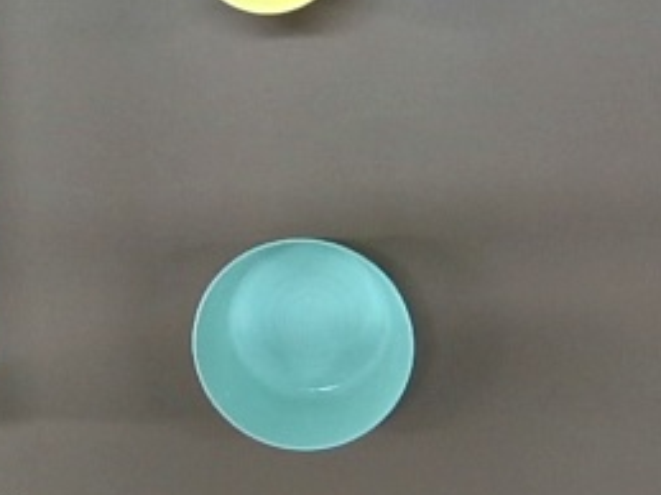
Input: what's the real distance point (93, 258) to point (641, 233)
Report lengths in cm.
Output: 31.9 cm
Input: what depth is point (641, 233) at
Report lengths in cm.
Output: 56.4 cm
Input: Find the distance between point (93, 258) and the camera. Report lengths in cm.
Output: 58.9 cm
Input: What's the distance from my viewpoint to point (320, 409) in cm?
Output: 58.4 cm
Input: Kindly provide the distance between point (593, 292) and point (320, 409). Report lengths in cm.
Output: 17.2 cm
